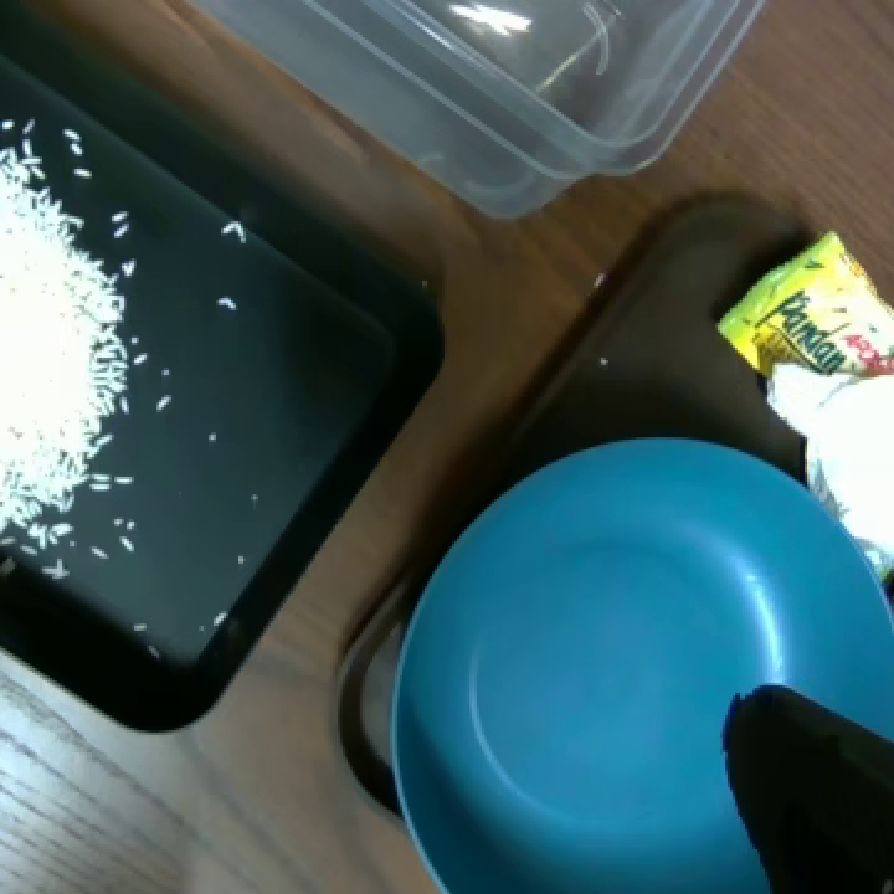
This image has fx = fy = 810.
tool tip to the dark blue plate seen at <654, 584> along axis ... 21.0cm.
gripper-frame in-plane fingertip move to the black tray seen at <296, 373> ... Left: 1.8cm / down: 4.3cm.
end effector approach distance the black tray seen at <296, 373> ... 23.5cm.
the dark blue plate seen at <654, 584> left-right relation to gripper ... Right.
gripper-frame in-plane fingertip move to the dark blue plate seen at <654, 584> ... Right: 13.2cm / down: 12.8cm.
